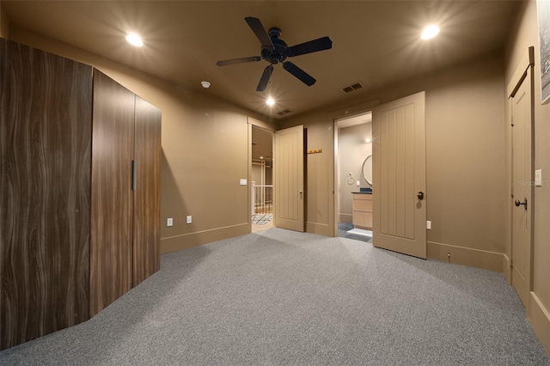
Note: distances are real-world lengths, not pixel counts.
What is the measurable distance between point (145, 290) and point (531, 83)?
150 inches

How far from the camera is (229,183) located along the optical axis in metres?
3.88

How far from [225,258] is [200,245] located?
837 mm

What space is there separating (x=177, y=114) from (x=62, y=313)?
107 inches

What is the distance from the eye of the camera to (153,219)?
7.60 feet

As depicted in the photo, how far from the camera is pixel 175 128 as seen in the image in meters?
3.15

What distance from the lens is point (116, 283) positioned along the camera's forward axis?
177cm

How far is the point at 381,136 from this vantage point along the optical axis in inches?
126

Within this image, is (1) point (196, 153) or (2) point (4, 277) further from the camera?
(1) point (196, 153)

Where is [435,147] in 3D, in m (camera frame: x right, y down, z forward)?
(2.30, -0.51, 2.78)

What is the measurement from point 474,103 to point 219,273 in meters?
3.88

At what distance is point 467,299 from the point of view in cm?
174

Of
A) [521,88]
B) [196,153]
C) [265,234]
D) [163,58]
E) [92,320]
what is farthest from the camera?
[265,234]

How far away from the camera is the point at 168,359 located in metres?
1.14

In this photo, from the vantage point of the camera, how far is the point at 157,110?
95.2 inches

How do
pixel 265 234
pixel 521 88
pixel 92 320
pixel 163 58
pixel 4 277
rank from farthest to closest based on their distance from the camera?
pixel 265 234 > pixel 163 58 > pixel 521 88 > pixel 92 320 > pixel 4 277

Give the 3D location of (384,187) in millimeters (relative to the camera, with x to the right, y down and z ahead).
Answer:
(1794, 77, 3170)

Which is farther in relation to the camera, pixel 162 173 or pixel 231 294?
pixel 162 173

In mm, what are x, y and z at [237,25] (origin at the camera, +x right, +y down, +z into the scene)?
(-388, -1635, 2008)

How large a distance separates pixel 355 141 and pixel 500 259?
3768 millimetres

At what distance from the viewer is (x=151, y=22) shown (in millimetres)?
1981

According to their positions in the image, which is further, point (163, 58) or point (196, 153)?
point (196, 153)

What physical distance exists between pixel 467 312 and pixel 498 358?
0.48 m
